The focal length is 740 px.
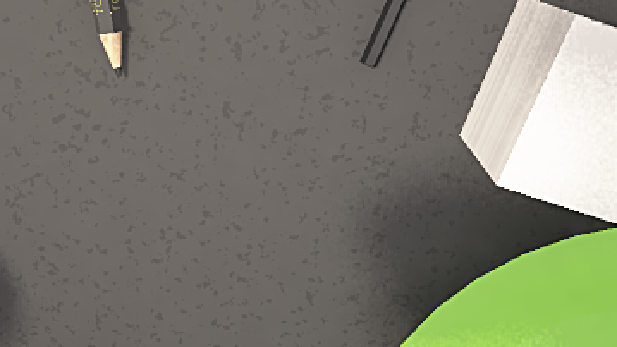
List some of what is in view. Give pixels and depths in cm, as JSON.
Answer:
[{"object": "cube", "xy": [595, 115], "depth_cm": 22.3}]

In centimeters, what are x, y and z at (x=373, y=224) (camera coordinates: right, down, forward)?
(2.5, 2.0, 29.1)

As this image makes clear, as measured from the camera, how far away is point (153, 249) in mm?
293

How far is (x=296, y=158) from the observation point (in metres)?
0.282

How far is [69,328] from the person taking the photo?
0.305 meters

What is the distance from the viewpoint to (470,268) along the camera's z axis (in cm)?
29.9

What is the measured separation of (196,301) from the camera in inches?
11.87

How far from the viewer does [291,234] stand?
0.292 meters

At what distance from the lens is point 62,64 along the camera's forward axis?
0.268m

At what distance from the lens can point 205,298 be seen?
0.301 meters

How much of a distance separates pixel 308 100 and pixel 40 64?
0.326 ft

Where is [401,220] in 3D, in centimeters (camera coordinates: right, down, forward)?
(3.6, 1.9, 29.1)
